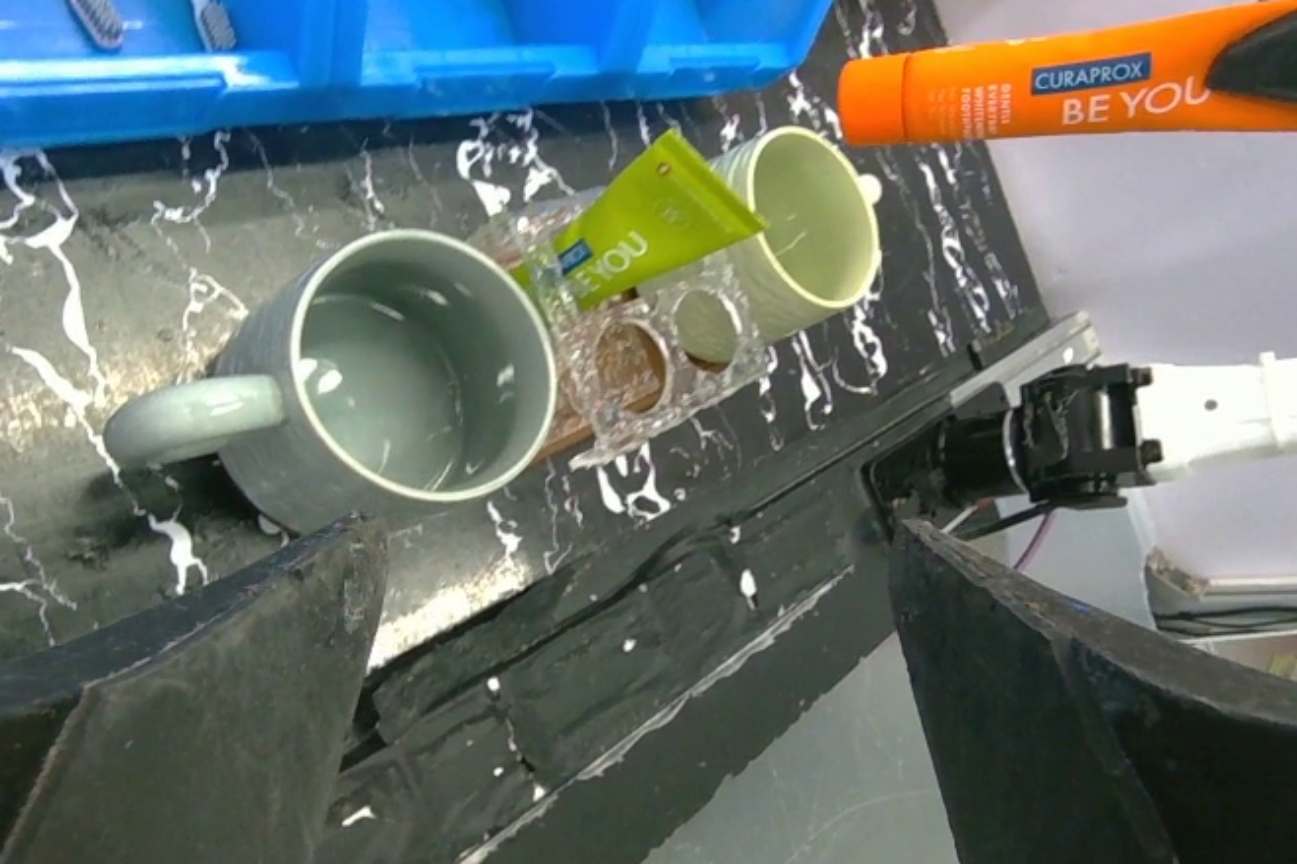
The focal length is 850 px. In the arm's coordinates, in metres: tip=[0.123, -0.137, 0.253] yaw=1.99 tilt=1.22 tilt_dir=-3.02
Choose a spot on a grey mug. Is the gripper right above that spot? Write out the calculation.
Grey mug: at (390, 396)
Where the gripper would land: (257, 591)
Error right in the picture ≈ 0.034 m
Error up in the picture ≈ 0.079 m
Picture right, in the arm's axes = (cos(yaw), sin(yaw)) = (cos(1.99), sin(1.99)) = (-0.407, 0.913)
Picture up, in the arm's axes = (-sin(yaw), cos(yaw)) = (-0.913, -0.407)
Move = error right × picture right + error up × picture up = 0.034 × (-0.407, 0.913) + 0.079 × (-0.913, -0.407) = (-0.086, -0.001) m
Target = tip + move = (0.123, -0.137) + (-0.086, -0.001) = (0.037, -0.138) m
Length of the move = √((-0.086)² + (-0.001)²) = 0.086 m
Lined up (within 0.02 m)? 0.086 ≥ 0.02, so no
